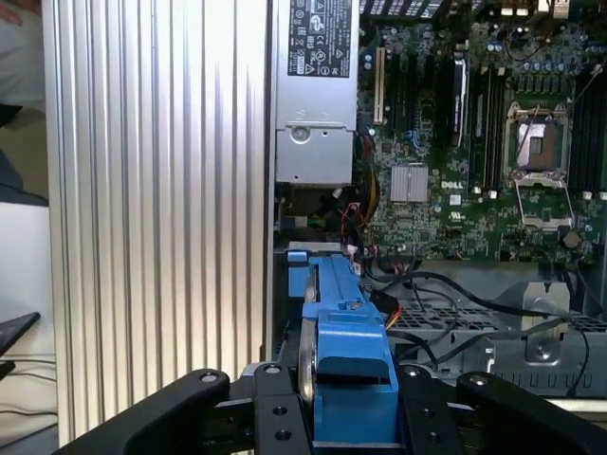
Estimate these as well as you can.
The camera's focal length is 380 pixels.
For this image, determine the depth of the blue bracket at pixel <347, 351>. About 10.2 cm
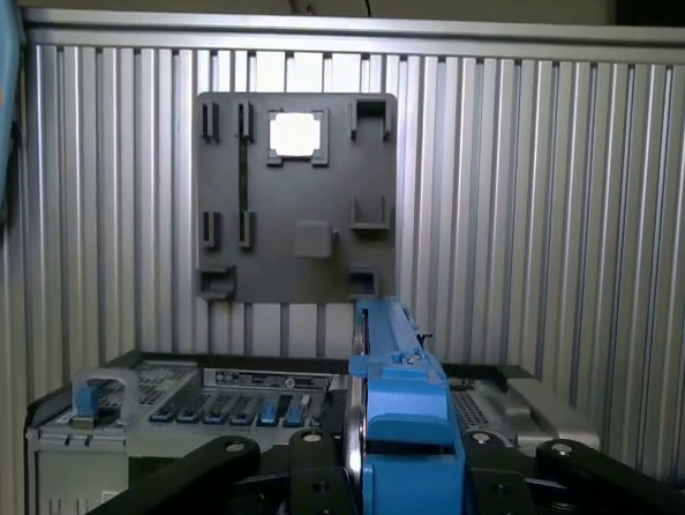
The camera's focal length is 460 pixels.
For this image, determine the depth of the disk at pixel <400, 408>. About 10.9 cm
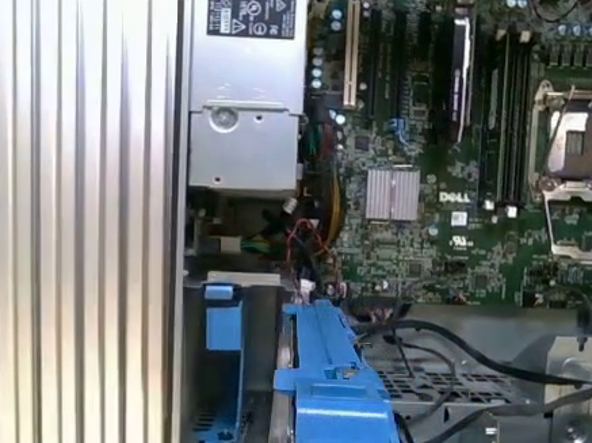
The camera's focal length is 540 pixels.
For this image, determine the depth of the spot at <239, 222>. About 44.8 cm
